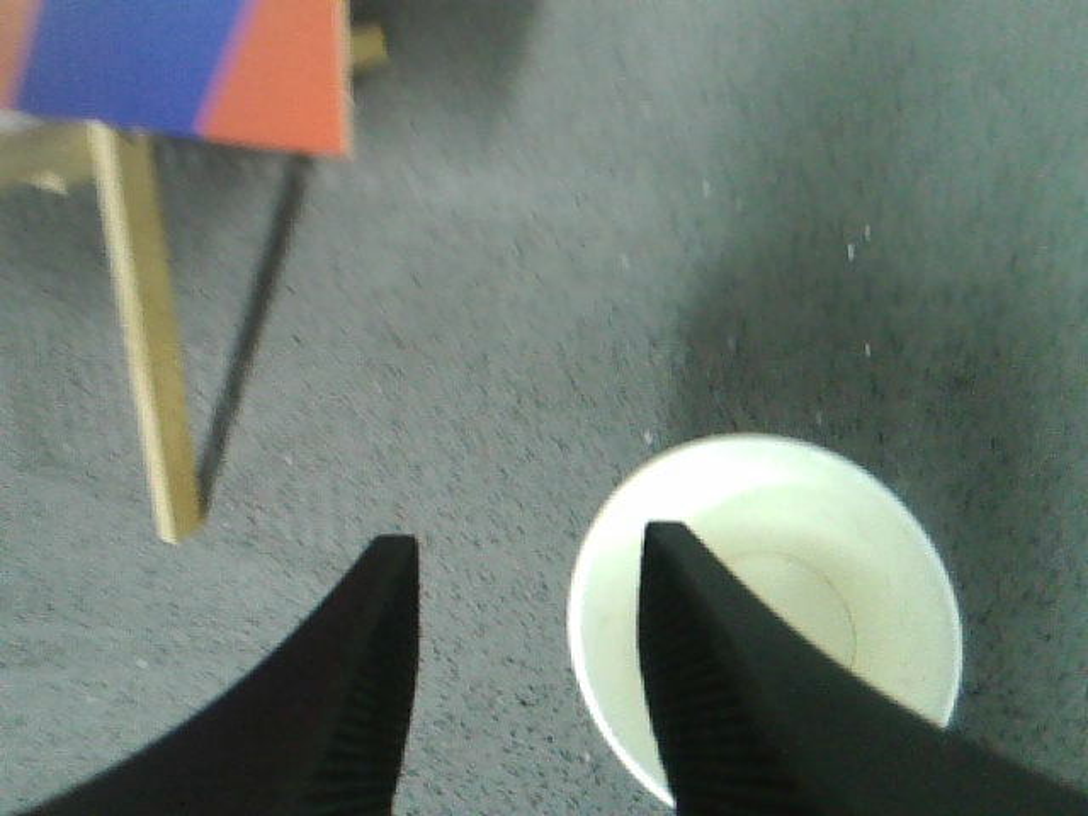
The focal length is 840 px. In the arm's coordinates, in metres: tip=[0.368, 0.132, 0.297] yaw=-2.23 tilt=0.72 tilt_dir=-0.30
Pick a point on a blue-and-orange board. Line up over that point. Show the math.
Blue-and-orange board: pixel (172, 70)
Spot straight below the gripper: (632, 599)
Offset right in the picture ≈ -0.141 m
Offset up in the picture ≈ 0.166 m
Picture right, in the arm's axes = (cos(yaw), sin(yaw)) = (cos(-2.23), sin(-2.23)) = (-0.612, -0.790)
Picture up, in the arm's axes = (-sin(yaw), cos(yaw)) = (0.790, -0.612)
Move = offset right · picture right + offset up · picture up = -0.141 · (-0.612, -0.790) + 0.166 · (0.790, -0.612) = (0.217, 0.010) m
New position = tip + move = (0.368, 0.132) + (0.217, 0.010) = (0.585, 0.142) m
Distance to move = √(0.217² + 0.010²) = 0.217 m
Lined up before the move (within 0.02 m)? 0.217 ≥ 0.02, so no
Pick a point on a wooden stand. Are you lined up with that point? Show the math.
Wooden stand: pixel (145, 340)
Spot straight below the gripper: (632, 599)
Offset right in the picture ≈ -0.199 m
Offset up in the picture ≈ 0.102 m
Picture right, in the arm's axes = (cos(yaw), sin(yaw)) = (cos(-2.23), sin(-2.23)) = (-0.612, -0.790)
Picture up, in the arm's axes = (-sin(yaw), cos(yaw)) = (0.790, -0.612)
Move = offset right · picture right + offset up · picture up = -0.199 · (-0.612, -0.790) + 0.102 · (0.790, -0.612) = (0.202, 0.095) m
New position = tip + move = (0.368, 0.132) + (0.202, 0.095) = (0.570, 0.227) m
Distance to move = √(0.202² + 0.095²) = 0.223 m
Lined up (within 0.02 m)? 0.223 ≥ 0.02, so no
